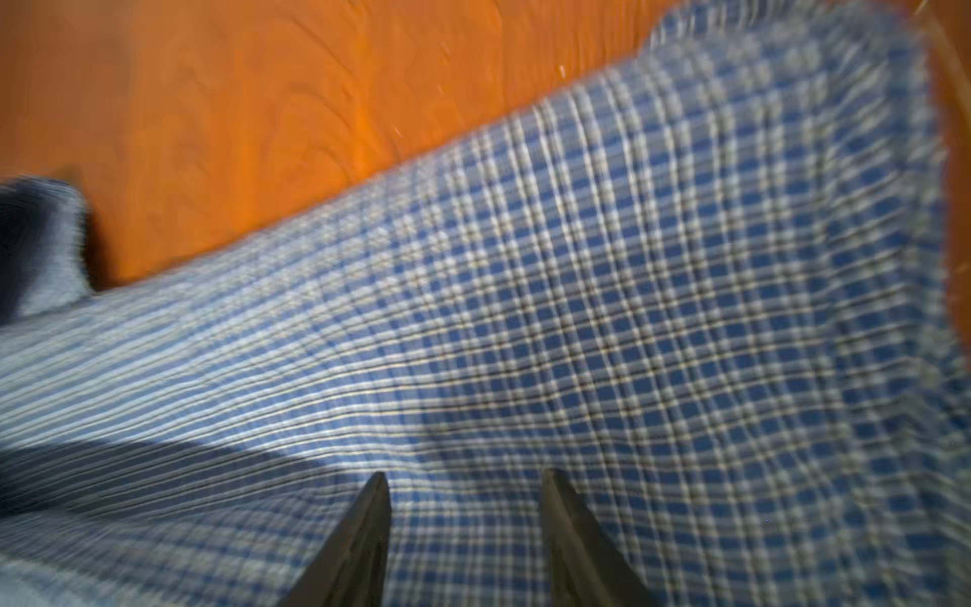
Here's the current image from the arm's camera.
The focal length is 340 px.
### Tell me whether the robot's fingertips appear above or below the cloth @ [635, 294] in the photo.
below

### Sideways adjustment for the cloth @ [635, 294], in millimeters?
50 millimeters right

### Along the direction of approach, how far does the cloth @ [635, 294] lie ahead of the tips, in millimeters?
28 millimeters

